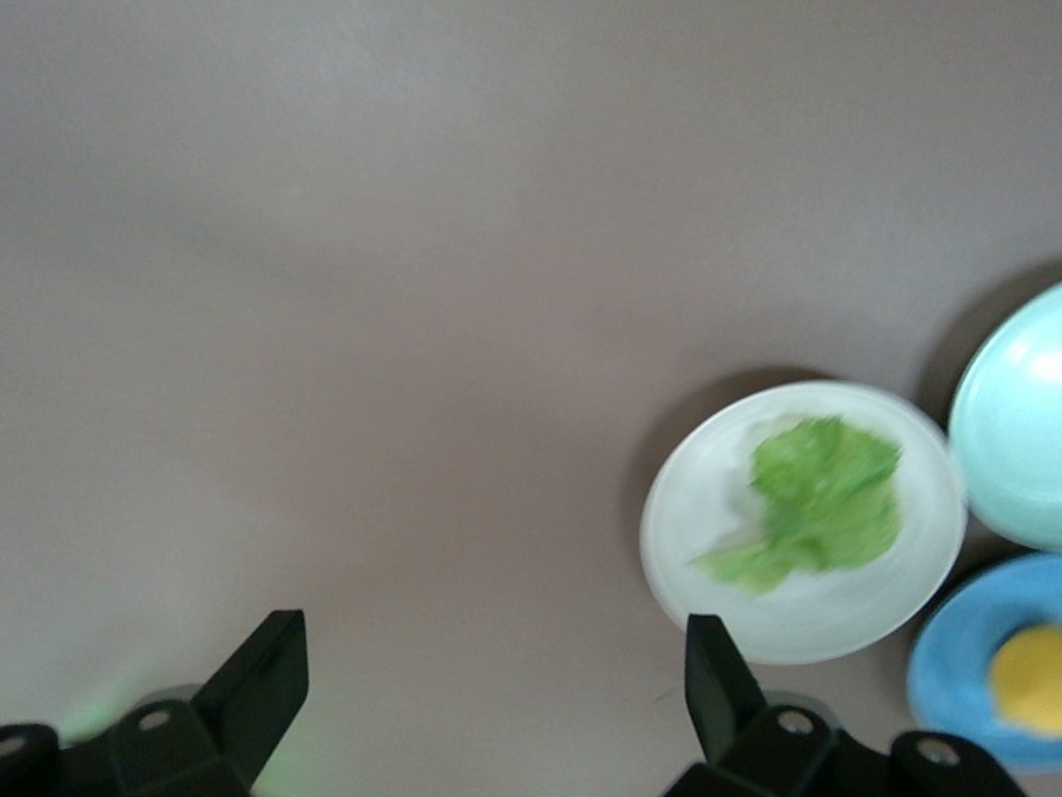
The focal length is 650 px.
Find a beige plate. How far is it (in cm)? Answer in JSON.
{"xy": [697, 532], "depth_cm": 49.3}
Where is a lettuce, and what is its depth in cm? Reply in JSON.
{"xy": [817, 497], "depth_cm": 47.0}
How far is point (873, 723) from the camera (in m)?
0.55
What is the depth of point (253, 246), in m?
0.46
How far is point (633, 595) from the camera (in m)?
0.52
